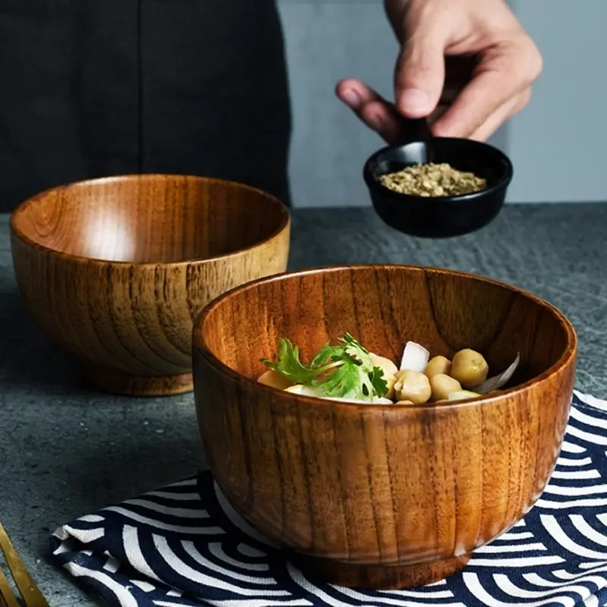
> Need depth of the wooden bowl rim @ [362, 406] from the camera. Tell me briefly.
In camera coordinates, the wooden bowl rim @ [362, 406] has a depth of 20.1 inches.
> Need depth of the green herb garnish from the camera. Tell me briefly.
In camera coordinates, the green herb garnish has a depth of 22.8 inches.
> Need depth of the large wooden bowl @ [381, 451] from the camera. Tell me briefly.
In camera coordinates, the large wooden bowl @ [381, 451] has a depth of 20.3 inches.
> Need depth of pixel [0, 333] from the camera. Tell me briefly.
In camera coordinates, pixel [0, 333] has a depth of 31.0 inches.
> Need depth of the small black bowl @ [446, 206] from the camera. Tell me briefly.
In camera coordinates, the small black bowl @ [446, 206] has a depth of 31.8 inches.
